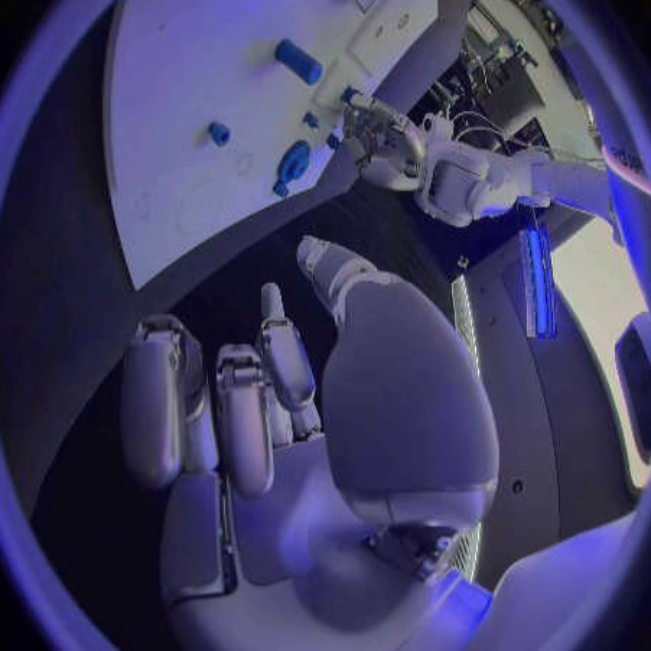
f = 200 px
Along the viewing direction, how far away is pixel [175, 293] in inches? ~9.3 inches
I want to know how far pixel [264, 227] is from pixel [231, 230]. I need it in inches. ~4.5 inches
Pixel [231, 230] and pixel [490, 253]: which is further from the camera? Pixel [490, 253]
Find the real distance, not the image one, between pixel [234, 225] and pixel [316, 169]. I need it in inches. ~7.7 inches
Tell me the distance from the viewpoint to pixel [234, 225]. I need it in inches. ~10.7 inches
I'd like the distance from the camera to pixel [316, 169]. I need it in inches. ~13.8 inches
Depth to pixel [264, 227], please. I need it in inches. ~14.9 inches
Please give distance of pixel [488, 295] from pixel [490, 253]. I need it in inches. ~24.5 inches
